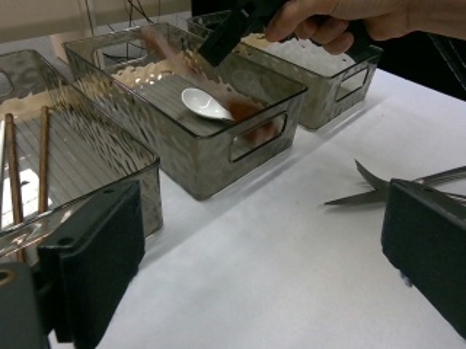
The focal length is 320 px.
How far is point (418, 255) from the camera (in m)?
0.078
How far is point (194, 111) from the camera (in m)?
0.394
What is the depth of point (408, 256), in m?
0.082
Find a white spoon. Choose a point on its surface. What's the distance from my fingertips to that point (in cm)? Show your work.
Where the fingertips would meet: at (265, 195), depth ~ 11.4 cm
White spoon: at (201, 103), depth ~ 40.6 cm
Forward = object depth - fingertip depth = 40.6 - 11.4 = 29.2 cm
Right of the fingertips ~ -5.7 cm
Down from the fingertips ~ -9.9 cm
Total distance = sqrt(forward**2 + right**2 + down**2) = sqrt(29.2**2 + (-5.7)**2 + (-9.9)**2) = 31.4 cm
